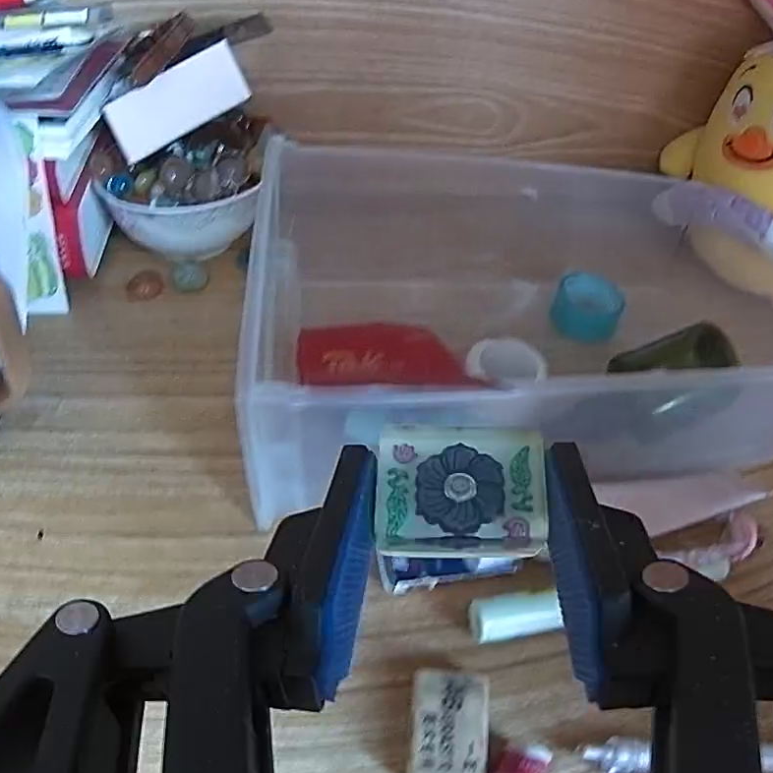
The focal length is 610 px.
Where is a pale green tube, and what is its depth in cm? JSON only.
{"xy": [517, 613], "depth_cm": 18.6}
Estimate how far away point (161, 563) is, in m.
0.187
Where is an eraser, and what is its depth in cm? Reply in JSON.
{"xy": [448, 725], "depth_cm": 15.5}
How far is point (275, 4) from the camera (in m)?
0.309
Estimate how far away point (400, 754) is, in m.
0.153
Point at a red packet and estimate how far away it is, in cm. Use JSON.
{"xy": [369, 352], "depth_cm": 21.3}
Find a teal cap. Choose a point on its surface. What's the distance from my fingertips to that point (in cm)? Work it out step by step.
Where the fingertips would meet: pixel (461, 468), depth ≈ 13.1 cm
Teal cap: pixel (587, 304), depth ≈ 32.2 cm
Ahead = object depth - fingertip depth = 32.2 - 13.1 = 19.1 cm
Right of the fingertips ≈ 6.8 cm
Down from the fingertips ≈ -3.8 cm
Distance = √(ahead² + right² + down²) = √(19.1² + 6.8² + (-3.8)²) = 20.6 cm
